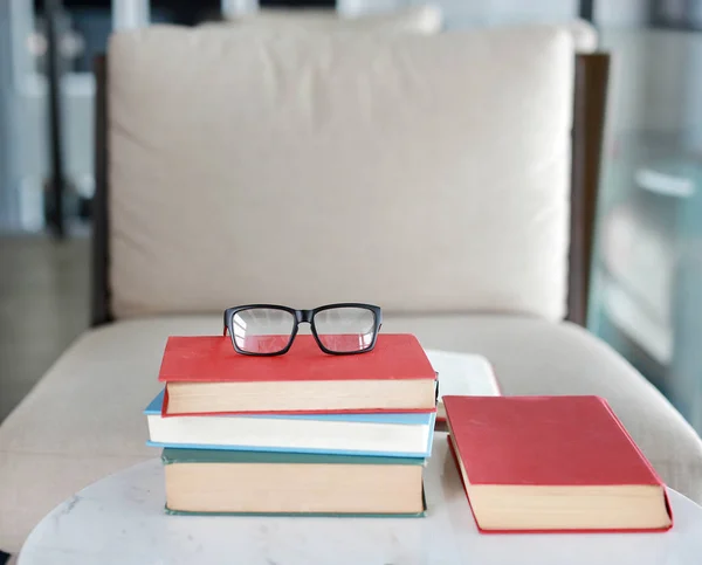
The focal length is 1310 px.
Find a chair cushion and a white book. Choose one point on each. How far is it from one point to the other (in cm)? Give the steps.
Chair cushion: pixel (341, 170), depth ≈ 201.3 cm
White book: pixel (296, 432), depth ≈ 104.9 cm
Difference across the image ≈ 29.3 cm
Depth difference = 201.3 - 104.9 = 96.4 cm
Straight-line distance = √(difference across the image² + depth difference²) = √(29.3² + 96.4²) = 100.8 cm
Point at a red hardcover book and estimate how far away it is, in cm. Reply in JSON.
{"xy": [296, 378], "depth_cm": 103.5}
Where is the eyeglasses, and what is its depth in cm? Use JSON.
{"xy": [287, 321], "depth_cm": 111.9}
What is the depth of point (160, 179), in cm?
202.5
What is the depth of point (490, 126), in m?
2.026
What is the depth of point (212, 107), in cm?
202.3
